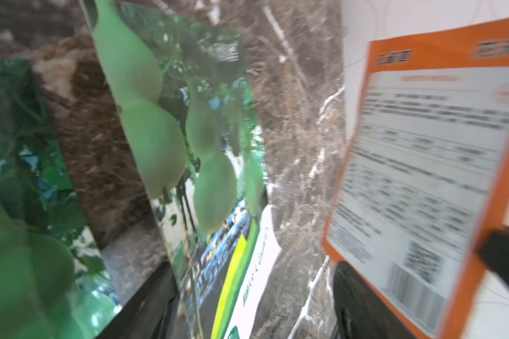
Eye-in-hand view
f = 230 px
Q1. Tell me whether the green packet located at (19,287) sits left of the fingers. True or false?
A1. true

